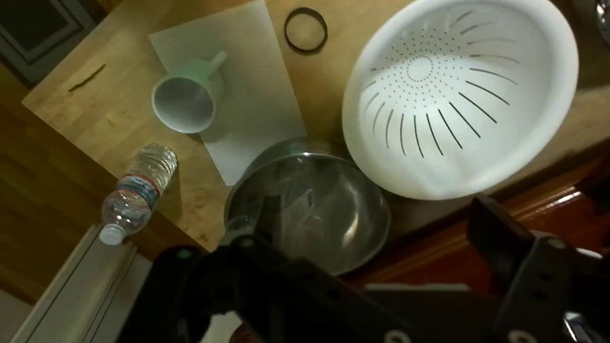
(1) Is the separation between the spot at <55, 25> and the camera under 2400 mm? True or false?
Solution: true
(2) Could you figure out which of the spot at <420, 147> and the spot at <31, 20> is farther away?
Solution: the spot at <31, 20>
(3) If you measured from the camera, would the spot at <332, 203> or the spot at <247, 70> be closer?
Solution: the spot at <247, 70>
